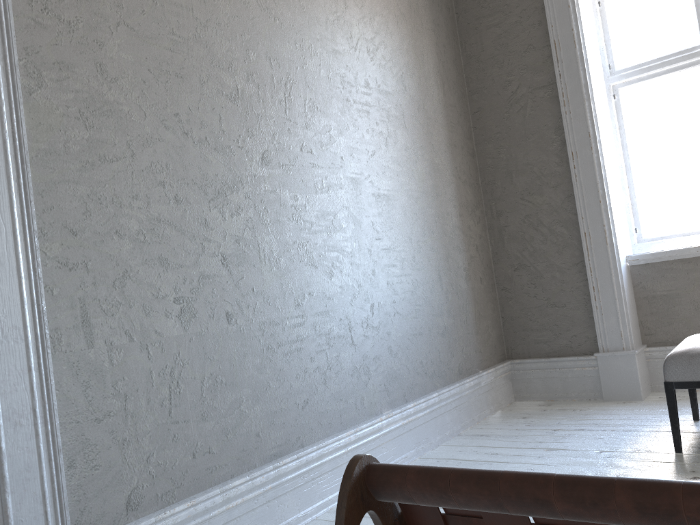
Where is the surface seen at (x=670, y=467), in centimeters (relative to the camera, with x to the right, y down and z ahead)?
(123, 86, 254)

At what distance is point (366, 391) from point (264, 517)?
82cm

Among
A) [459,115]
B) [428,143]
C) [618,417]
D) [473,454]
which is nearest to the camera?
[473,454]

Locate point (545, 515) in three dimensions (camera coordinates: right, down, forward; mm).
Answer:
(155, 232, 554)

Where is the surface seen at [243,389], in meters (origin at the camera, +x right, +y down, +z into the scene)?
(-0.51, 0.49, 2.33)

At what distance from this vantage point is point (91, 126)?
197cm

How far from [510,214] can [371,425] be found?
2.01 metres

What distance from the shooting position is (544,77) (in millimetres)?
4069

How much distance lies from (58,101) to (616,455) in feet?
8.72

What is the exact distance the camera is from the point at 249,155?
2.53 meters

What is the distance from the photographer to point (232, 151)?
8.06 ft

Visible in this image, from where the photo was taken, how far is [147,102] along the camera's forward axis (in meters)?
2.16

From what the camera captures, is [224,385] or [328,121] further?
[328,121]

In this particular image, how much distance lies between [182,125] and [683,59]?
10.7 feet

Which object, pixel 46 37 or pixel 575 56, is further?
pixel 575 56

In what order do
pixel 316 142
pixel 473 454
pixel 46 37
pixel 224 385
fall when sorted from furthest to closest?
pixel 473 454 → pixel 316 142 → pixel 224 385 → pixel 46 37

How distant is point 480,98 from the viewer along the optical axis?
4336 millimetres

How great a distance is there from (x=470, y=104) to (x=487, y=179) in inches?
22.0

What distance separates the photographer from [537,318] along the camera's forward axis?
13.7 ft

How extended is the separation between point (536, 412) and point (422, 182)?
162 cm

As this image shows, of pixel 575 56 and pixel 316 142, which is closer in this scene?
pixel 316 142

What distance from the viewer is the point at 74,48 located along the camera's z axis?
6.42 ft

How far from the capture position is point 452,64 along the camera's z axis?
4.27 metres
